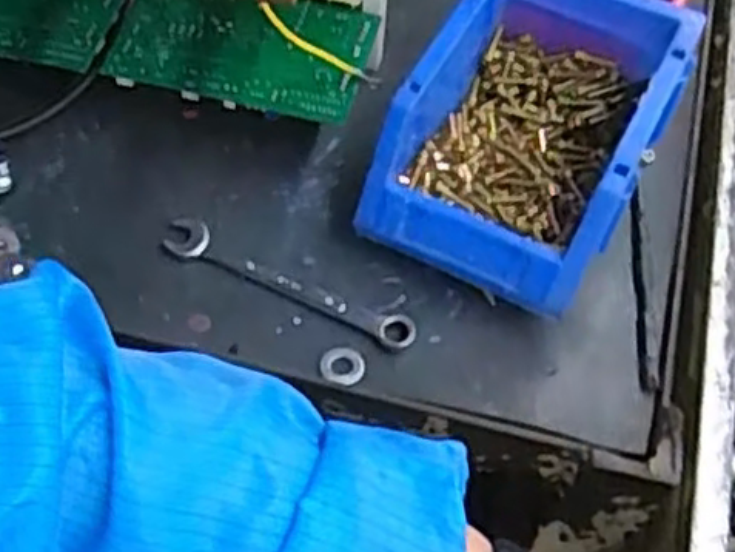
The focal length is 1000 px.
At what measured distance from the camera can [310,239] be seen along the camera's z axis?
488 millimetres

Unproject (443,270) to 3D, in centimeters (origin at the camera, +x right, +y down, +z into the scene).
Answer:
(3.5, -0.2, 47.2)

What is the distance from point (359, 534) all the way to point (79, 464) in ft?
0.283

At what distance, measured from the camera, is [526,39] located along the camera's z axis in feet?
1.703

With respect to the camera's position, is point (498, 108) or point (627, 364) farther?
point (498, 108)

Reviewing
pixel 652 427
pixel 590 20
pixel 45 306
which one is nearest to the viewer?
pixel 45 306

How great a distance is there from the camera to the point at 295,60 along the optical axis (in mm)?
490

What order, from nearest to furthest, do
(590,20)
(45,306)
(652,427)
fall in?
(45,306) → (652,427) → (590,20)

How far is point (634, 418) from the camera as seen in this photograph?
17.53 inches

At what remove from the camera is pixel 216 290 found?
476 mm

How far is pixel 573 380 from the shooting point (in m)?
0.455

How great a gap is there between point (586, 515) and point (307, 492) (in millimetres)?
213

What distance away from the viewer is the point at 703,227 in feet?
1.679

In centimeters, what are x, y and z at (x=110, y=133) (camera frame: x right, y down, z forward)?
(-13.5, -7.4, 52.0)

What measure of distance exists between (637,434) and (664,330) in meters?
0.054

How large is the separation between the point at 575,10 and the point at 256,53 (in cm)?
15.8

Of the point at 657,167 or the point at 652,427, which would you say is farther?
the point at 657,167

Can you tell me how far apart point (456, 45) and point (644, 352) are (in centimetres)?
16.7

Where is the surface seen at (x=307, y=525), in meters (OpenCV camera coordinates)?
(-0.018, 0.075, 0.298)

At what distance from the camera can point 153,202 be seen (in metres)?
0.505

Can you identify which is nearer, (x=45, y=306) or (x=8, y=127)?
(x=45, y=306)

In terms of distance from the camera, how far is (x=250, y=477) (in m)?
0.298

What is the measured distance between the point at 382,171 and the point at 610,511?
0.605 feet
